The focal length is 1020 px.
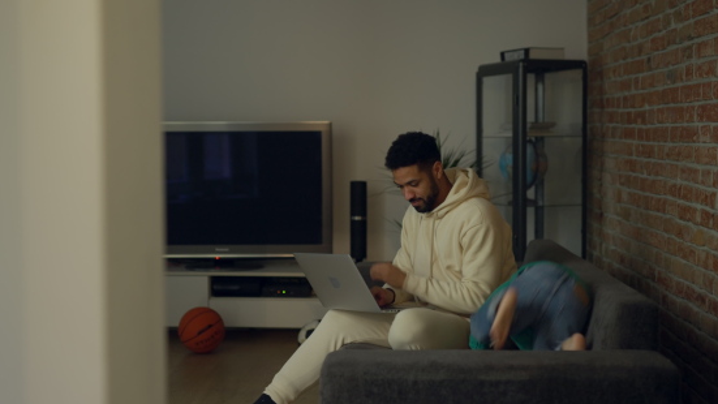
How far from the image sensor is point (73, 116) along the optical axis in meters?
1.71

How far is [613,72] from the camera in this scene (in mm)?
4954

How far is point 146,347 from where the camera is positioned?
189cm

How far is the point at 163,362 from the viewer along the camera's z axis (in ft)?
6.59

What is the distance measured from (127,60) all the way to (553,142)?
3.86 m

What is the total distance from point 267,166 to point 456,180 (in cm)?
219

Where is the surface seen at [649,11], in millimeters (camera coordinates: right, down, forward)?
(1208, -794, 4250)

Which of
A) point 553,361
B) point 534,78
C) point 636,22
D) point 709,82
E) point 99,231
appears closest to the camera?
point 99,231

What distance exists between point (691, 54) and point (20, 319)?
2.71 metres

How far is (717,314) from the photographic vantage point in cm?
340

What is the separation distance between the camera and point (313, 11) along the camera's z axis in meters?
6.06

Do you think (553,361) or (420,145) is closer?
(553,361)

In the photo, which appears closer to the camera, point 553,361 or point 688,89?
point 553,361

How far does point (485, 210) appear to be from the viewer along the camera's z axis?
150 inches

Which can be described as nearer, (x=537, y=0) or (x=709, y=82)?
(x=709, y=82)

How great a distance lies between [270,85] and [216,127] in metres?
0.45

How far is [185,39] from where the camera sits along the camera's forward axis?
6088 millimetres

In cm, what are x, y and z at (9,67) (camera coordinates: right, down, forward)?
(-59, -23, 172)

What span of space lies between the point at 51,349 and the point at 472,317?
179 cm

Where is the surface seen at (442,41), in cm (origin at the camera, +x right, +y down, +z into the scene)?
(49, -95, 603)

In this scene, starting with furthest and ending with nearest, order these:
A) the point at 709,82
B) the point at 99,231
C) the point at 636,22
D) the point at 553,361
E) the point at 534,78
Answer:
the point at 534,78
the point at 636,22
the point at 709,82
the point at 553,361
the point at 99,231

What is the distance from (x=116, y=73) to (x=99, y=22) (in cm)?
10

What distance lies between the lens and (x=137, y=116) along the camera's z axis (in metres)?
1.82
